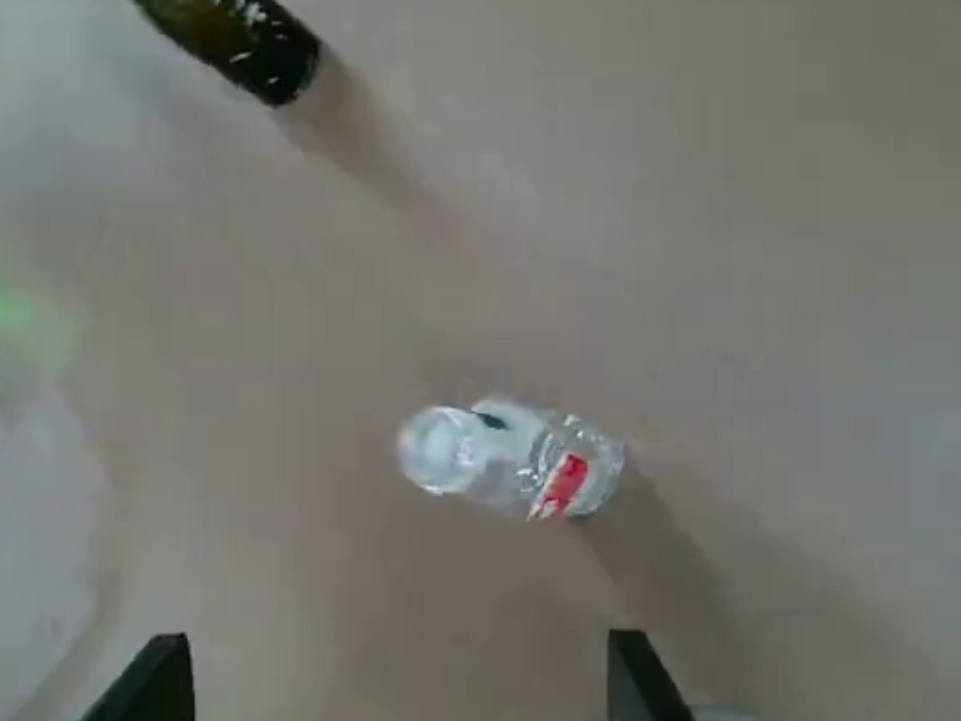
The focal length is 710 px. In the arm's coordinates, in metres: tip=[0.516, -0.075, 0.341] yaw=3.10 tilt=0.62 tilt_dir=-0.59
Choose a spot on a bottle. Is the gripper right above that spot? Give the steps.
Bottle: pixel (537, 465)
Where the gripper would land: (713, 559)
Error right in the image: about -0.060 m
Error up in the image: about 0.054 m
Image right, in the arm's axes = (cos(yaw), sin(yaw)) = (cos(3.10), sin(3.10)) = (-0.999, 0.042)
Image up, in the arm's axes = (-sin(yaw), cos(yaw)) = (-0.042, -0.999)
Move = error right * image right + error up * image up = -0.060 * (-0.999, 0.042) + 0.054 * (-0.042, -0.999) = (0.058, -0.056) m
New position = tip + move = (0.516, -0.075) + (0.058, -0.056) = (0.574, -0.131) m
Distance to move = sqrt(0.058^2 + (-0.056)^2) = 0.081 m
Lined up (within 0.02 m)? 0.081 >= 0.02, so no
